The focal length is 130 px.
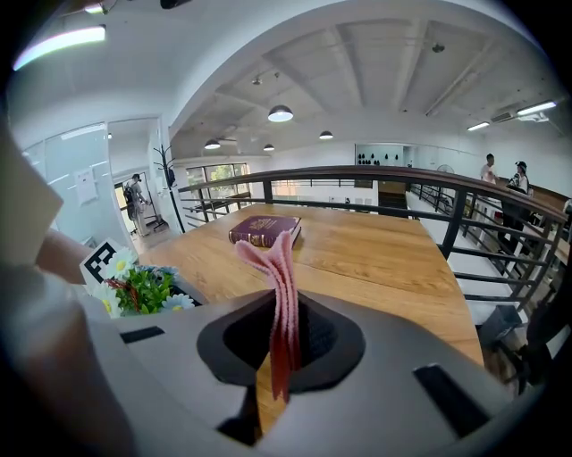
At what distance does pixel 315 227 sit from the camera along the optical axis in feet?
1.708

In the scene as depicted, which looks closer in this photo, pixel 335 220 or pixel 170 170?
pixel 335 220

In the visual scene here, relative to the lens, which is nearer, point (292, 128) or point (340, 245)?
point (340, 245)

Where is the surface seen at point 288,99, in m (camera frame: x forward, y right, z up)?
(3.201, 0.017, 3.751)

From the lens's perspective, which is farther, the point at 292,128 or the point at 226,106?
the point at 292,128

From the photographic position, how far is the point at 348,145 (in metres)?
4.781

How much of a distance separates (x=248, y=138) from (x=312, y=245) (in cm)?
580.4

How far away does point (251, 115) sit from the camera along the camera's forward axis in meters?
3.734

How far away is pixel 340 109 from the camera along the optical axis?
374.8 cm

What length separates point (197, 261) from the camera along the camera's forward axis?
0.359 metres

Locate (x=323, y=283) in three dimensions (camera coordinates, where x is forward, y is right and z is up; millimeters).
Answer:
(267, 74, -124)

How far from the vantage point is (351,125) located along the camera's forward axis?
4.175 meters

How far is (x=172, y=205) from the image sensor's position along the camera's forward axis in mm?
1803

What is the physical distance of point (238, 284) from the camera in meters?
0.281

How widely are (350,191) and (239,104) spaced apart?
489.2 cm

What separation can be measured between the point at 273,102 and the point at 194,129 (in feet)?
9.170

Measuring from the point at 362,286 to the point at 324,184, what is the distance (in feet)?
19.346

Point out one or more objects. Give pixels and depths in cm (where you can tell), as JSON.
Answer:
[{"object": "book", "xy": [264, 229], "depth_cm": 43.0}, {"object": "cloth", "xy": [279, 294]}]
